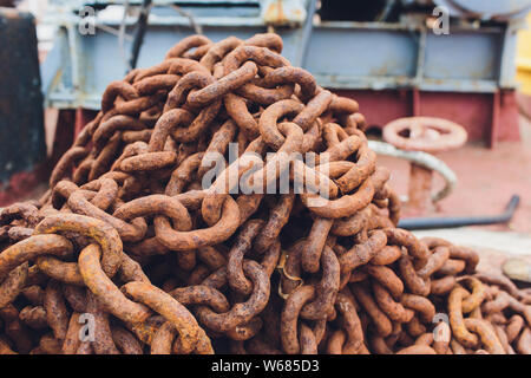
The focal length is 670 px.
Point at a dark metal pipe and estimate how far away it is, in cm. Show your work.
Location: (461, 219)
Opposite edges: (399, 227), (515, 210)
Size in the image = √((515 − 399)² + (227 − 210)²) = 117 px
True size ≈ 50.0 cm
Depth = focal length × true size / size in the image = 670 × 50.0 / 117 = 286.3 cm
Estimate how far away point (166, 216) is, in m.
1.67
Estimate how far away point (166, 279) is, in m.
1.75
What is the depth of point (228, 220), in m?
1.66
